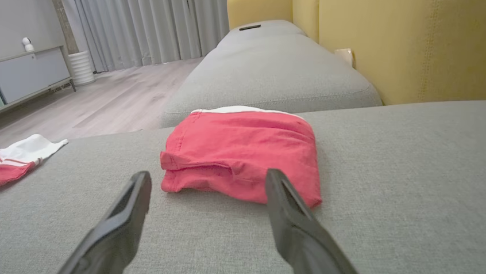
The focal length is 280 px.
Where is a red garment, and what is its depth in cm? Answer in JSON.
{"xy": [225, 147], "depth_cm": 29.4}
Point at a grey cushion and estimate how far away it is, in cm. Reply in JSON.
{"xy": [445, 210], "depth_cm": 22.5}
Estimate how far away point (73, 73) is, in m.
3.31
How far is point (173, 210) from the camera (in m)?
0.28
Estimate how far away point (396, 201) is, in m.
0.24
